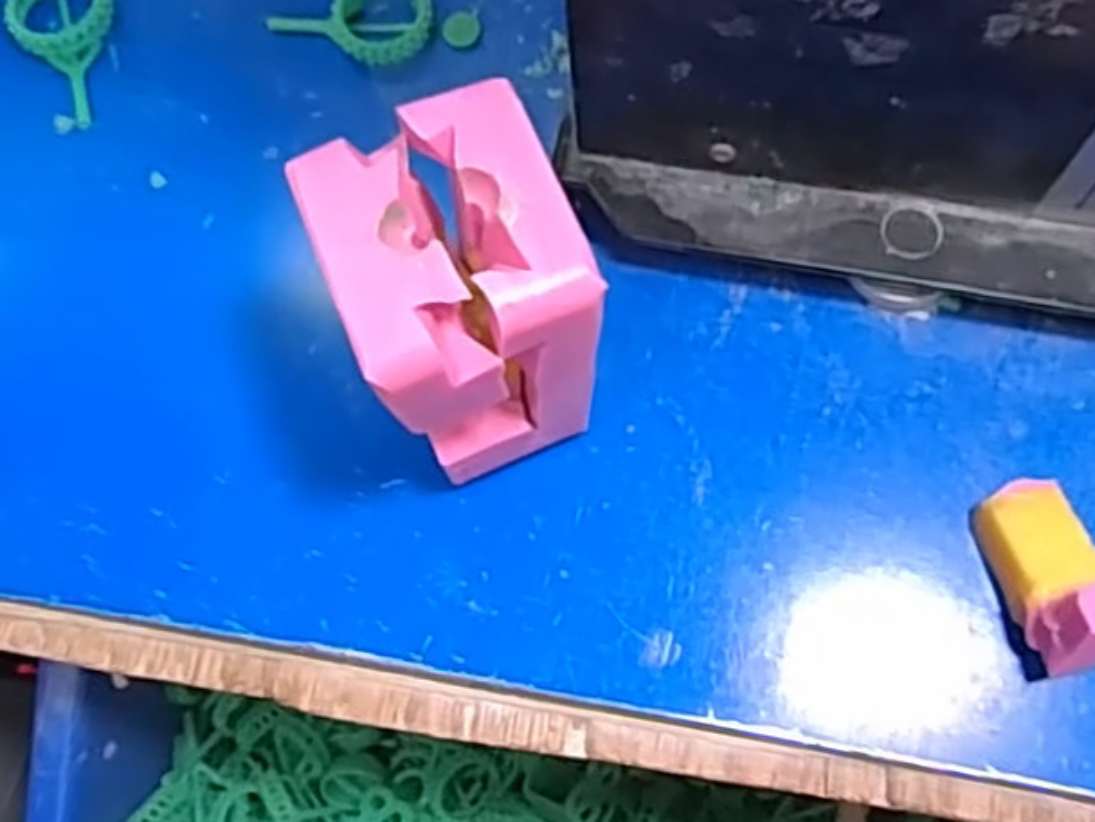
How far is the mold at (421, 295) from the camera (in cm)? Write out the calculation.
Endpoints: (397, 108), (543, 448)
Actual size ≈ 7.0 cm
Apparent size = sqrt((543 - 397)^2 + (448 - 108)^2) = 370 px
Focal length ≈ 1100 px
Depth = focal length * actual size / apparent size = 1100 * 7.0 / 370 = 20.8 cm
